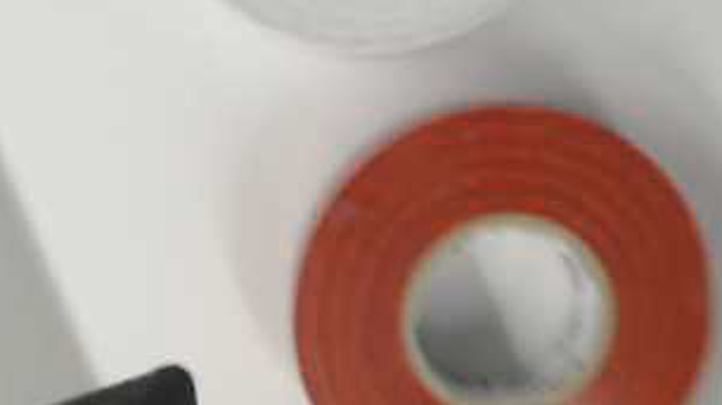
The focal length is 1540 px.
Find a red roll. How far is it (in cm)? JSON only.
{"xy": [514, 162], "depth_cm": 26.4}
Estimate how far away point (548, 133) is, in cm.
26.4
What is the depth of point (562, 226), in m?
0.267
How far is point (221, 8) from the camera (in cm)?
26.8
